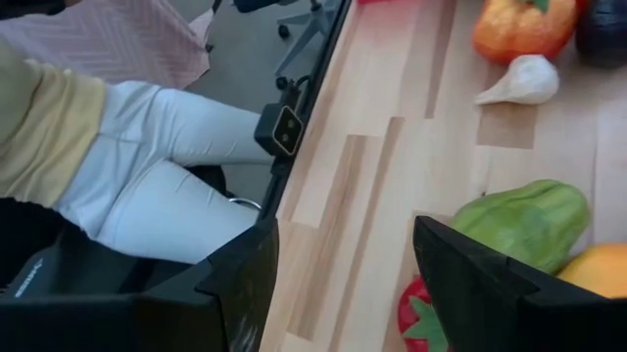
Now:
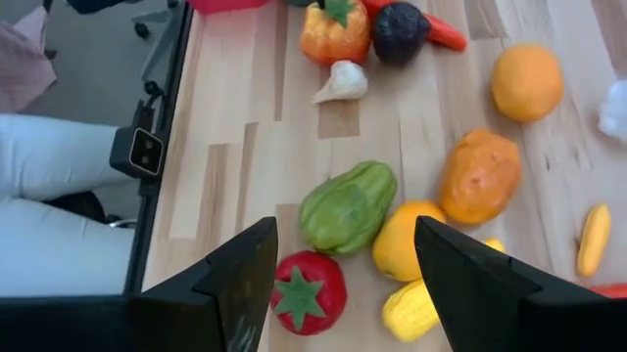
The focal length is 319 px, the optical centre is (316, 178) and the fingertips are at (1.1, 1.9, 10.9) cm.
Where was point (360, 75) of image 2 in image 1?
[552, 74]
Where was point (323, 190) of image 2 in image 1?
[486, 203]
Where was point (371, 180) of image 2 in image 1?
[557, 204]
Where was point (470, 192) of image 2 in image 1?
out of view
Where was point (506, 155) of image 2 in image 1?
out of view
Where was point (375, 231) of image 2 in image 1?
[554, 270]
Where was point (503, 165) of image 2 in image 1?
out of view
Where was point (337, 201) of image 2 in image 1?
[506, 221]
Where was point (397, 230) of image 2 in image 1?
[592, 277]
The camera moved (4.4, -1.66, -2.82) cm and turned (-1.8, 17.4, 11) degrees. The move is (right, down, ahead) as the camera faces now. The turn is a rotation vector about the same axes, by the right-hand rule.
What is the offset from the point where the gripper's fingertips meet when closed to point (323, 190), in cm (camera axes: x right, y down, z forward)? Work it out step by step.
Same point in image 1: (486, 203)
Lens distortion: small
With the camera's turn undone = (486, 203) rotated by (1.8, -17.4, -11) degrees = (377, 170)
Disparity in x = 377 - 323 = 54 px
Pixels from centre = 377 - 316 = 61 px
Depth = (focal length * move right - pixels from centre * move ahead) / disparity = (319 * 4.4 - 61 * (-2.82)) / 54 = (1403.6 - (-172.02)) / 54 = 1575.62 / 54 = 29.2 cm
Right of the camera = (x - centre x) * depth / focal length = (323 - 316) * 29.2 / 319 = 0.6 cm
Down from the camera = (y - centre y) * depth / focal length = (190 - 178) * 29.2 / 319 = 1.1 cm
Offset = (right, down, depth) - fingertips = (0.6, 1.1, 29.2) - (1.1, 1.9, 10.9) = (-0.5, -0.8, 18.3) cm
Between the fingers? no
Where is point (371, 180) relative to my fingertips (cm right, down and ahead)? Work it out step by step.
Same point in image 1: (557, 204)
Lens distortion: small
With the camera's turn undone = (557, 204) rotated by (1.8, -17.4, -11) degrees = (430, 160)
Disparity in x = 430 - 371 = 59 px
Pixels from centre = 430 - 316 = 114 px
Depth = (focal length * move right - pixels from centre * move ahead) / disparity = (319 * 4.4 - 114 * (-2.82)) / 59 = (1403.6 - (-321.48)) / 59 = 1725.08 / 59 = 29.2 cm
Right of the camera = (x - centre x) * depth / focal length = (371 - 316) * 29.2 / 319 = 5.0 cm
Down from the camera = (y - centre y) * depth / focal length = (180 - 178) * 29.2 / 319 = 0.2 cm
Offset = (right, down, depth) - fingertips = (5.0, 0.2, 29.2) - (1.1, 1.9, 10.9) = (3.9, -1.7, 18.3) cm
Between the fingers? no
